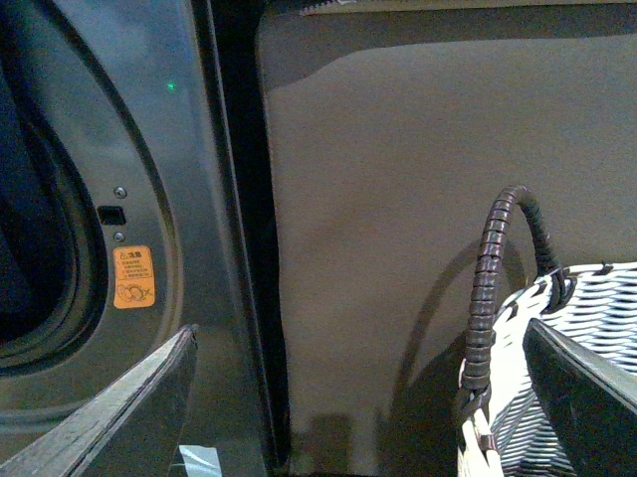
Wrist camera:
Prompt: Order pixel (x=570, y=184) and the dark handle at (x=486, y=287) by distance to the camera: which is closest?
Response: the dark handle at (x=486, y=287)

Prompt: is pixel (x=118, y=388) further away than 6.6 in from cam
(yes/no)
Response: no

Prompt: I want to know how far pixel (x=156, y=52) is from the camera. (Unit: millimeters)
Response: 238 mm

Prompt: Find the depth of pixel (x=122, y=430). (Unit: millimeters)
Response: 70 mm

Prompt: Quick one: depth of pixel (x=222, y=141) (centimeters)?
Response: 27.4 cm

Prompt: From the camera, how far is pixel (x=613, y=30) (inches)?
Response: 9.2 in

